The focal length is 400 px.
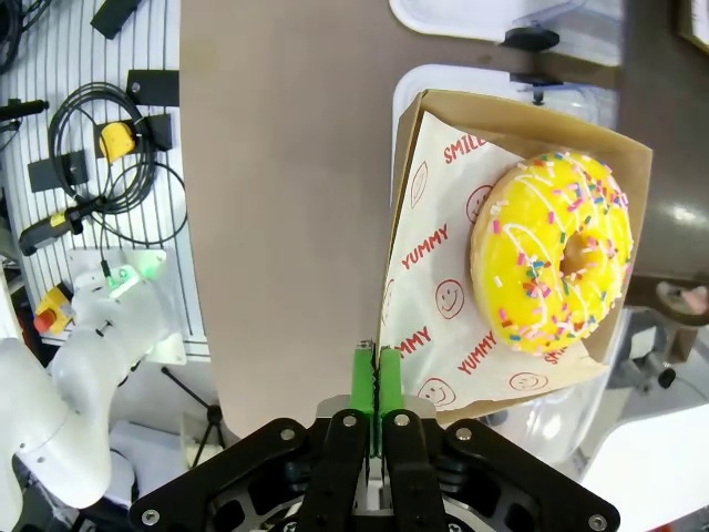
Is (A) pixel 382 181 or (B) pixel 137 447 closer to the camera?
(A) pixel 382 181

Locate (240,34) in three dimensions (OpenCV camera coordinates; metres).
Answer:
(-0.130, -0.275, 0.390)

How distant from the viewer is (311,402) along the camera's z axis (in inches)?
23.25

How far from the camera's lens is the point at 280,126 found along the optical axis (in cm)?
43.4

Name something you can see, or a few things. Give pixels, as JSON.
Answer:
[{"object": "yellow sprinkled donut", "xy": [553, 251]}]

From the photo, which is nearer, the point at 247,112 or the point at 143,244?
the point at 247,112

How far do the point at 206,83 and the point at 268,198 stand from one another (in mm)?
161

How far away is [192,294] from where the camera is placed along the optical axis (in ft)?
2.24

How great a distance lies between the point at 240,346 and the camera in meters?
0.55

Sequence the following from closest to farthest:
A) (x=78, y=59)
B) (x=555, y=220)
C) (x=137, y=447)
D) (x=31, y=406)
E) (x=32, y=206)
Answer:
(x=555, y=220), (x=31, y=406), (x=78, y=59), (x=32, y=206), (x=137, y=447)

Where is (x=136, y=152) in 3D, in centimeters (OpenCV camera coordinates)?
(-35.6, -20.1, 56.9)

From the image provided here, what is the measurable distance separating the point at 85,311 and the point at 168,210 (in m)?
0.23

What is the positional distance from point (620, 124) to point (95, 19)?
805 millimetres

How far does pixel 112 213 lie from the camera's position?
1.996ft

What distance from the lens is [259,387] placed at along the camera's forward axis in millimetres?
579

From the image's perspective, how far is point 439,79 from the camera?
15.27 inches

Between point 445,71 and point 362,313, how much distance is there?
0.32 meters

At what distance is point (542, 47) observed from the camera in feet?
1.16
